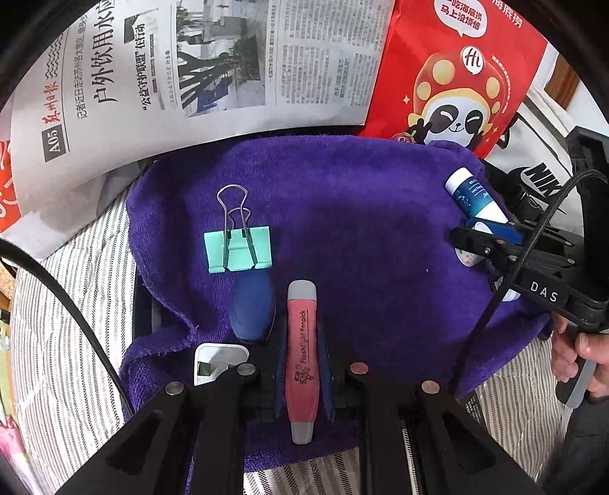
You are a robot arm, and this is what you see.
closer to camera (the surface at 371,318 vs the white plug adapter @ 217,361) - The white plug adapter @ 217,361.
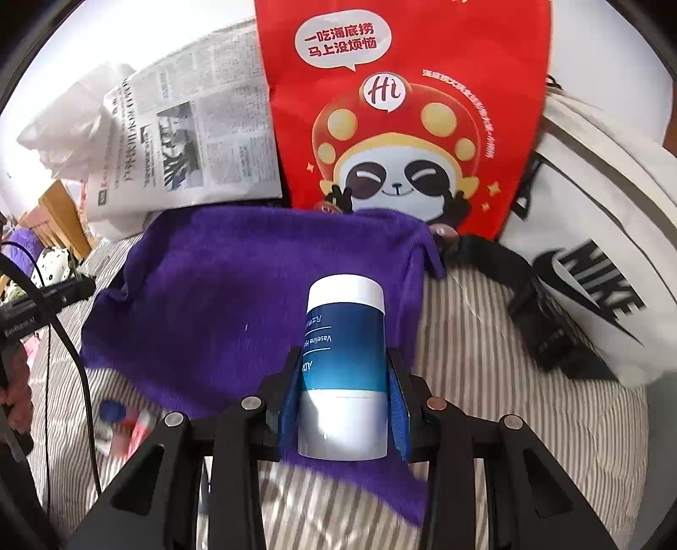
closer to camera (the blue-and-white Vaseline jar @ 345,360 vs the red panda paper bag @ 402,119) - The blue-and-white Vaseline jar.
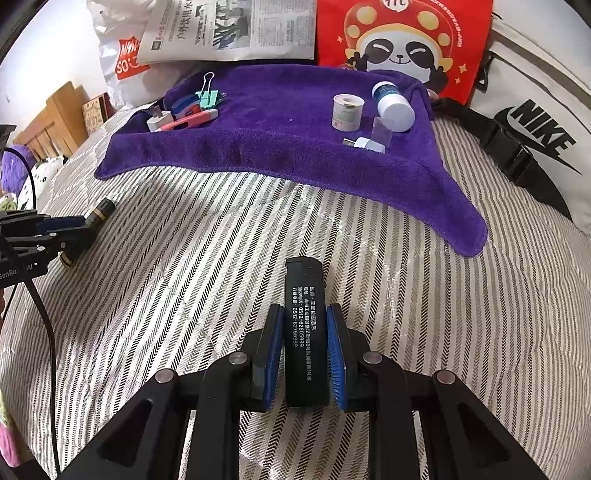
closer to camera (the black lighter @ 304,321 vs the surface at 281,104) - The black lighter @ 304,321.
